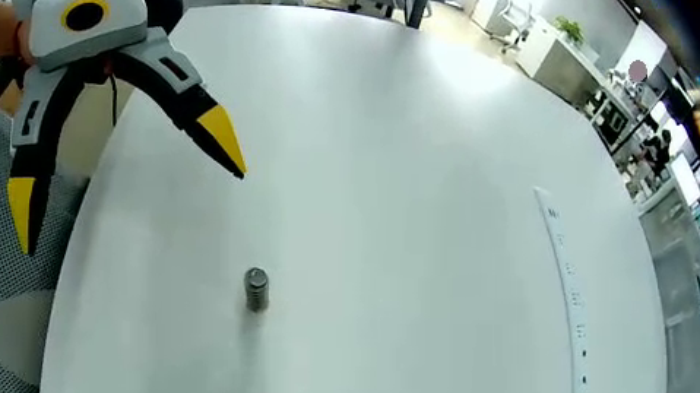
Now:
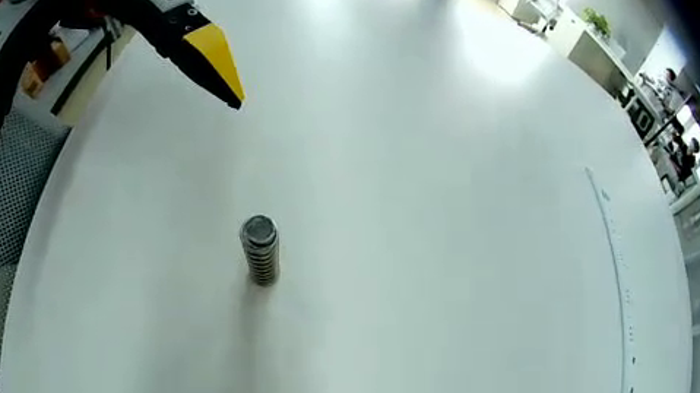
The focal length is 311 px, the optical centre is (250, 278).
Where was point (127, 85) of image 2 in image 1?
[135, 136]
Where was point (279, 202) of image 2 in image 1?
[269, 245]
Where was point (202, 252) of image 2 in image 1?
[212, 287]
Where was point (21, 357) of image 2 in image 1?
[62, 376]
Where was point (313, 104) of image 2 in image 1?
[294, 156]
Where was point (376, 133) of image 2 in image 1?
[346, 180]
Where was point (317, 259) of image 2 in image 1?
[300, 289]
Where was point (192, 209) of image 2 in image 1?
[201, 253]
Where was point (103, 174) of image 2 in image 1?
[123, 222]
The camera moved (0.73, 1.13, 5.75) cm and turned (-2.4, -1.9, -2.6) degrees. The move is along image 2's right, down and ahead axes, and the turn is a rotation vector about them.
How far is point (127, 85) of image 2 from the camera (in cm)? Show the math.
Match in image 1: (135, 136)
Lens distortion: too large to triangulate
Estimated depth ≈ 23.9 cm
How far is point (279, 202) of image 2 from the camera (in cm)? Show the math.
Match in image 1: (269, 245)
Lens distortion: small
Corrected for the turn = (269, 245) rotated by (2.4, 1.9, 2.6) degrees = (281, 233)
Shift in y = 233 - 202 = 31 px
Pixels from centre = 233 - 278 = -45 px
Depth = (focal length × move down - pixels from centre × move ahead) / shift = (311 × 1.13 - (-45) × 5.75) / 31 = (351.43 - (-258.75)) / 31 = 610.18 / 31 = 19.7 cm
